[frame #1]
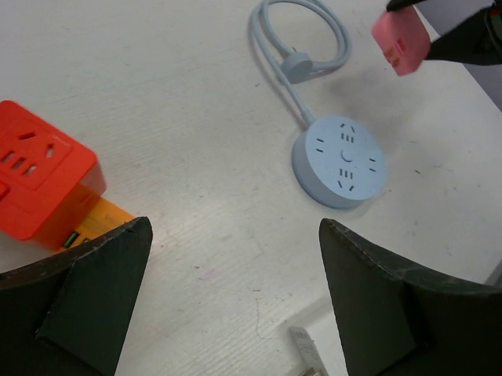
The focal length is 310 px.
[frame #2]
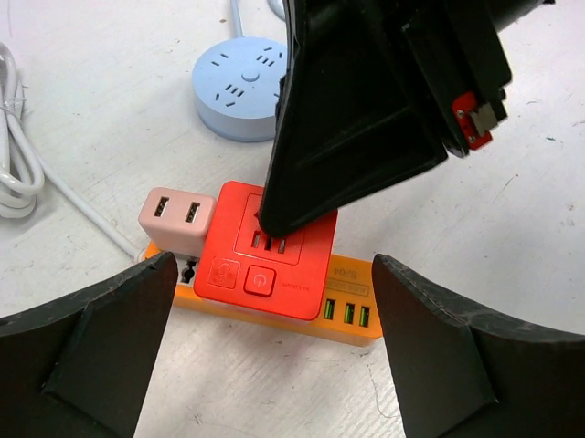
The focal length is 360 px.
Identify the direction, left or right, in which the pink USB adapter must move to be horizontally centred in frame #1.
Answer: left
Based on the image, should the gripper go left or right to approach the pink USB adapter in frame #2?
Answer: left
